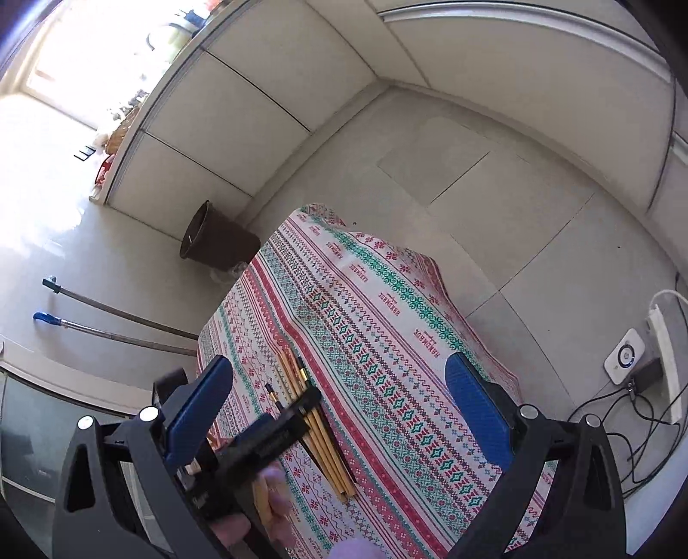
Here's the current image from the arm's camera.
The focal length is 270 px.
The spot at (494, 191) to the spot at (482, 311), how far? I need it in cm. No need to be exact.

roughly 30 cm

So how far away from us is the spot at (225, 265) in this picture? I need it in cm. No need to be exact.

roughly 103 cm

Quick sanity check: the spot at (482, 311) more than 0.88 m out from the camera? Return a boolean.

false

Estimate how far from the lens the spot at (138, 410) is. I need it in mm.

roughly 449 mm

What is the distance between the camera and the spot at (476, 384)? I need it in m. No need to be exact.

roughly 0.08 m

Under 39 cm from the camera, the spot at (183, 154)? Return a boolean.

false

